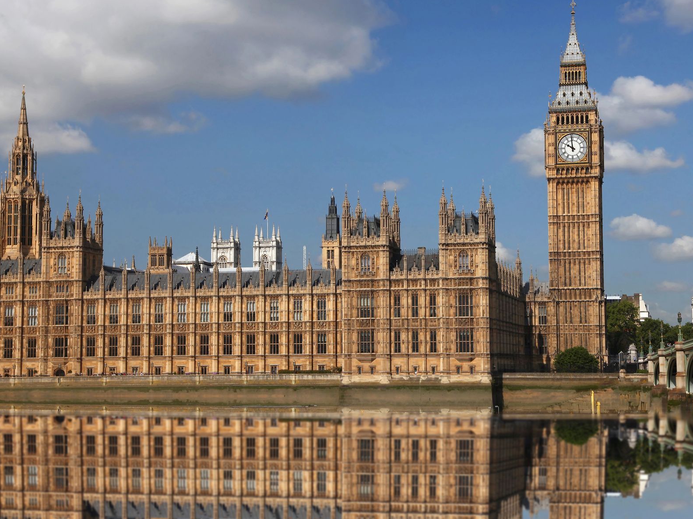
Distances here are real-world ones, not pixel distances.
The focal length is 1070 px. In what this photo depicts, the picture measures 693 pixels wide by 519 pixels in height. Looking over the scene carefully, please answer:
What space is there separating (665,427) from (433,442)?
780 inches

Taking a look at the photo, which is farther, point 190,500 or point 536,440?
point 536,440

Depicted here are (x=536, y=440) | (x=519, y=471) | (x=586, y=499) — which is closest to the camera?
(x=586, y=499)

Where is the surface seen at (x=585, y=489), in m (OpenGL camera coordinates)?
(10.38, -10.02, -46.30)

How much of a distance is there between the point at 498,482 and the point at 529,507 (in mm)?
6176

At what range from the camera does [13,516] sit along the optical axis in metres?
44.3

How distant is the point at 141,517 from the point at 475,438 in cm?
3198

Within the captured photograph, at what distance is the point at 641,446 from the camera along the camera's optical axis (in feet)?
204

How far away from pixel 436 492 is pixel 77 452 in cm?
2578

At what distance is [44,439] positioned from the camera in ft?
238

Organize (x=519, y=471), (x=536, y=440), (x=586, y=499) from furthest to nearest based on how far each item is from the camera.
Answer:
(x=536, y=440), (x=519, y=471), (x=586, y=499)

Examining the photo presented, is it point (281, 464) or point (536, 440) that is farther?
point (536, 440)

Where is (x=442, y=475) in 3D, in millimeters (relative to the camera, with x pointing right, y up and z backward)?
(4667, -10550, -52017)

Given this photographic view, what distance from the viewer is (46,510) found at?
4479 centimetres

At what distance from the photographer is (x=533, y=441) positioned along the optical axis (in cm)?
6697

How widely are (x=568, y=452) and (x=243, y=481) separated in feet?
62.2

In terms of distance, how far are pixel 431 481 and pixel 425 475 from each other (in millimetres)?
1791

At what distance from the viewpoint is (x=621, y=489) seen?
46.3 metres

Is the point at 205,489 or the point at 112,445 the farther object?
the point at 112,445

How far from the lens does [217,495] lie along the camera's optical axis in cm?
4803

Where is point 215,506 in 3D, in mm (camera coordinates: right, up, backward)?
(-5628, -10627, -45967)

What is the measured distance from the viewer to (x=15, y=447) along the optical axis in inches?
2667

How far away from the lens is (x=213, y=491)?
49.0 m
